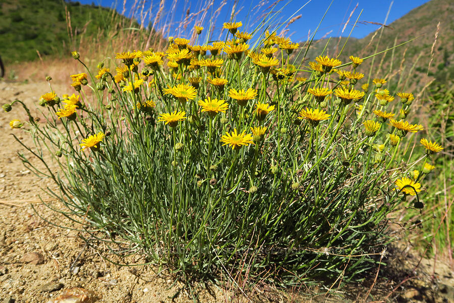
1. Give me the range from the camera to the yellow flower head @ (404, 127). Tell me briefly.
Its depth is about 0.284 m.
2. How far off is the spot at (33, 235) from whoever took this picture? Tell me briefly.
I'd say 0.361 m.
3. what is distance of the green leafy clump to the camera
Tell me briefly.
About 0.308 m from the camera.
4. At what distance from the camera does the spot at (34, 251) appear? Tell me briefly.
I'd estimate 0.337 m.
5. Range to the spot at (100, 250)? Tell me briefly.
I'd estimate 0.348 m.
